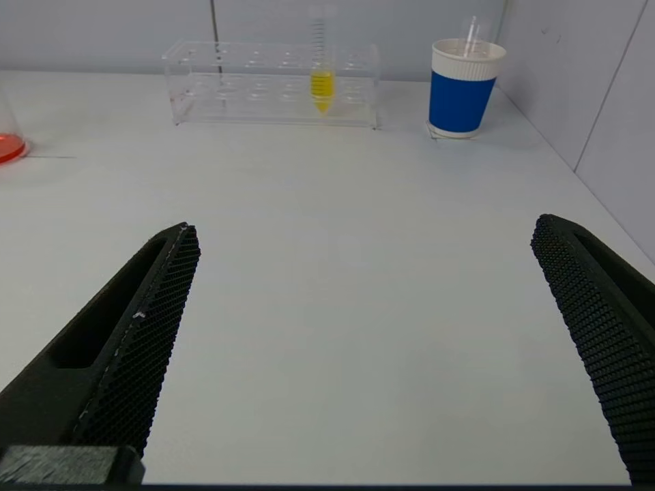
Input: What's the as-the-crow-flies distance from the yellow test tube at (321,84) to point (393,356)? Tell me briefly.
Output: The distance is about 345 millimeters.
